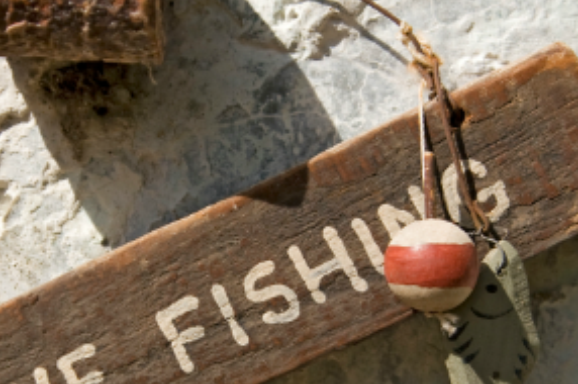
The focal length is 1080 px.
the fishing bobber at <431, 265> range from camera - 30.1 centimeters.
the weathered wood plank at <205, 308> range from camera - 32.8 centimeters.
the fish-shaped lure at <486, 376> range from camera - 32.0 centimeters.
